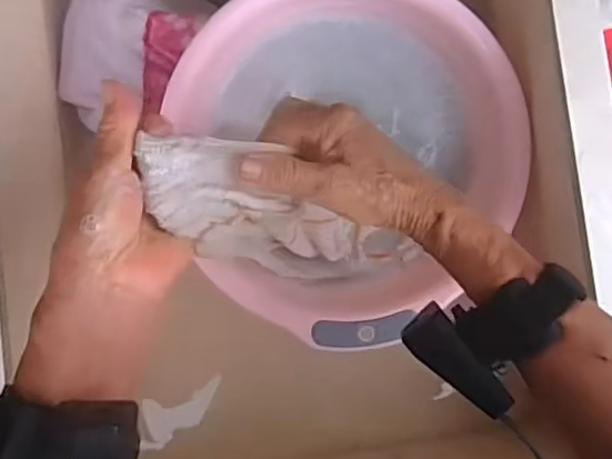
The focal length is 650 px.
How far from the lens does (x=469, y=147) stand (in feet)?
1.763

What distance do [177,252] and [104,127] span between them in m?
0.075

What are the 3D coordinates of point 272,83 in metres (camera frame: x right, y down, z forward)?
(-0.027, -0.127, 0.553)

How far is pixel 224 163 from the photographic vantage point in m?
0.357

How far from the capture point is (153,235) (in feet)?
1.152

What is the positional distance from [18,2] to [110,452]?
0.365 metres

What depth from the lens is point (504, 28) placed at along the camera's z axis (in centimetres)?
53.4

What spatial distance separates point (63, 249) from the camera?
12.71 inches

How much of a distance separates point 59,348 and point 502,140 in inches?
14.14

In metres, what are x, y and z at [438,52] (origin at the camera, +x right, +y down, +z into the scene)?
(0.110, -0.147, 0.517)

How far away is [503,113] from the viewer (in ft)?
1.668

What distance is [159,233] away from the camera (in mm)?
352

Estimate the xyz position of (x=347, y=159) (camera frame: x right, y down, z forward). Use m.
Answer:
(0.024, -0.040, 0.358)

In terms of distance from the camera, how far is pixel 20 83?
49.4 centimetres

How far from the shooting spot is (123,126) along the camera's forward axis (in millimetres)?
342
